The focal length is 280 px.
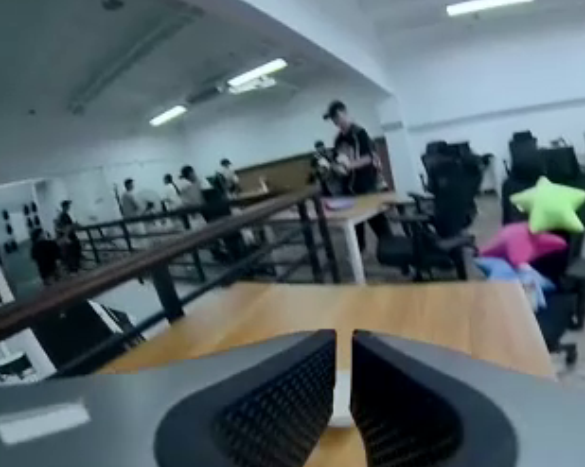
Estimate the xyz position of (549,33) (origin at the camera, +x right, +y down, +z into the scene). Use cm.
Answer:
(426.8, -339.2, 291.9)

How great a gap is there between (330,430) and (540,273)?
123.9cm

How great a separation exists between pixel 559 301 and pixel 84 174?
747.8 centimetres

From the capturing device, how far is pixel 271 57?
4906 millimetres

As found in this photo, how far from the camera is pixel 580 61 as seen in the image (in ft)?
9.227

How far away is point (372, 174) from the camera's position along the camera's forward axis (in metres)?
2.740

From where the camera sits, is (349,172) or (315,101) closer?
(349,172)

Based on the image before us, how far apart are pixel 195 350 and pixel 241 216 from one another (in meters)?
0.761

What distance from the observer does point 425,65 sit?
14.130ft

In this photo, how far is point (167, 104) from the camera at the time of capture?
5.914 m

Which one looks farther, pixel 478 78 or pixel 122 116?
pixel 122 116

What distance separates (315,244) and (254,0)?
1671 mm

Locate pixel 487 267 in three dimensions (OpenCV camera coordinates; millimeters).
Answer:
(854, 173, 1092)

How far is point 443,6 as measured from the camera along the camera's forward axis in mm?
3353

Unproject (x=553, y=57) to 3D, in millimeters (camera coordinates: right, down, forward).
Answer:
(4367, -2971, 3058)

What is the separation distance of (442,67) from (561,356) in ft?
16.438

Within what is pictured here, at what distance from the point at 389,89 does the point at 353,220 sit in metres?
3.421

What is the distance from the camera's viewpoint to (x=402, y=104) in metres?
4.796

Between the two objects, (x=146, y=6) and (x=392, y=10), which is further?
(x=392, y=10)

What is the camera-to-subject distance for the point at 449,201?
5.950 ft

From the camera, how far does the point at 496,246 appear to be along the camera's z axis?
1.103 meters

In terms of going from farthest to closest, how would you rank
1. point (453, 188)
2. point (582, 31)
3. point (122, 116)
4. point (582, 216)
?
point (122, 116)
point (582, 31)
point (453, 188)
point (582, 216)

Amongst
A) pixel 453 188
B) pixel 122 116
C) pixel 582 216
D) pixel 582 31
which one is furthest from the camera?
pixel 122 116
